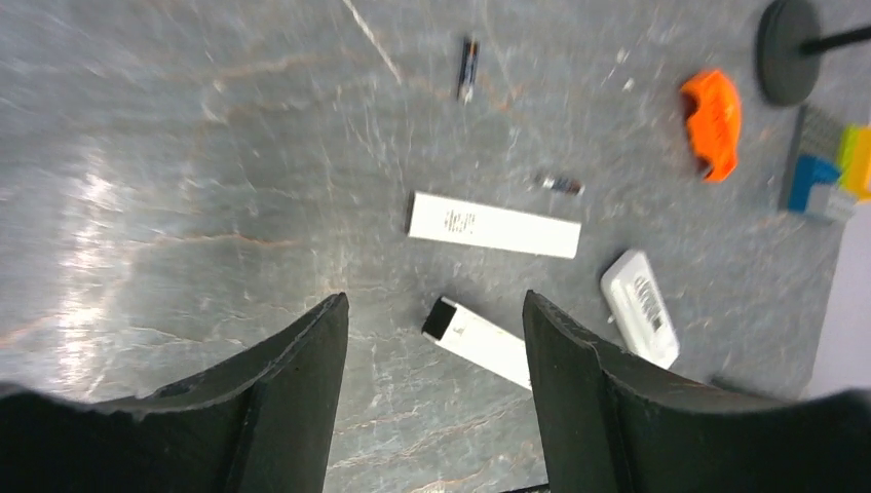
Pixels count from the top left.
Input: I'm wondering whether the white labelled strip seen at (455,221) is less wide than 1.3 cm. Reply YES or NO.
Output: NO
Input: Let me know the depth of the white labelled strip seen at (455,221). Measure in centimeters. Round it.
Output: about 30 cm
